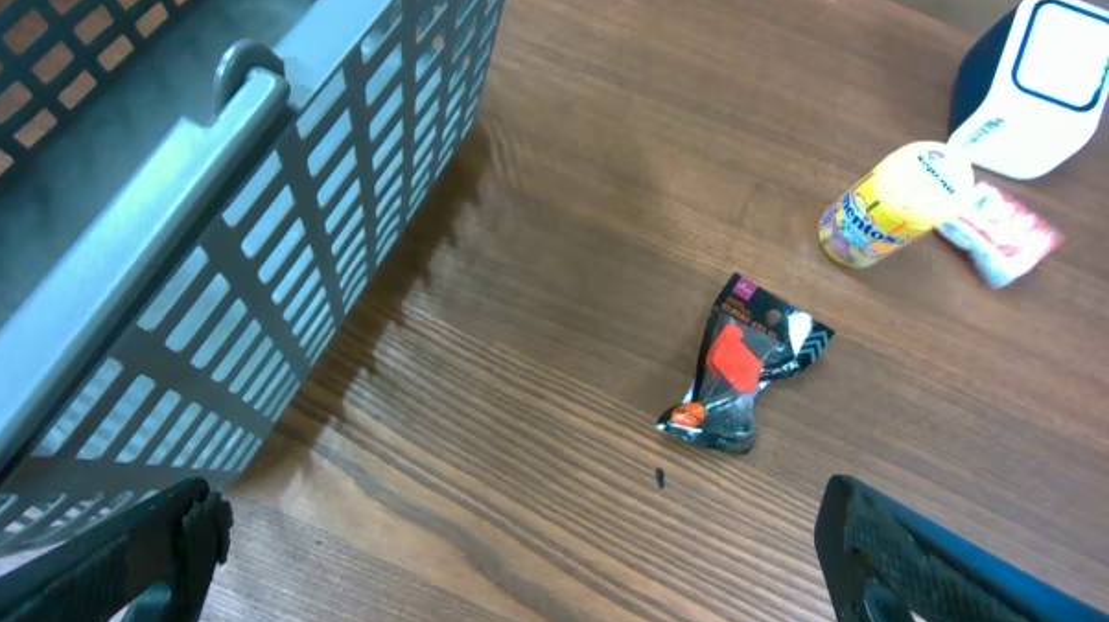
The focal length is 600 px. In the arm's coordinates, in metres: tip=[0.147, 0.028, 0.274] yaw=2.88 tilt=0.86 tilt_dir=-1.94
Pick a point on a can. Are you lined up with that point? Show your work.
Can: pixel (910, 195)
Going straight down, the gripper lands at: (459, 538)
Error right in the image: about 0.283 m
Error up in the image: about 0.210 m
Image right, in the arm's axes = (cos(yaw), sin(yaw)) = (cos(2.88), sin(2.88)) = (-0.966, 0.259)
Image up, in the arm's axes = (-sin(yaw), cos(yaw)) = (-0.259, -0.966)
Move = error right * image right + error up * image up = 0.283 * (-0.966, 0.259) + 0.210 * (-0.259, -0.966) = (-0.328, -0.130) m
New position = tip + move = (0.147, 0.028) + (-0.328, -0.130) = (-0.181, -0.102) m
Length of the move = sqrt((-0.328)^2 + (-0.130)^2) = 0.353 m
Lined up (within 0.02 m)? 0.353 >= 0.02, so no
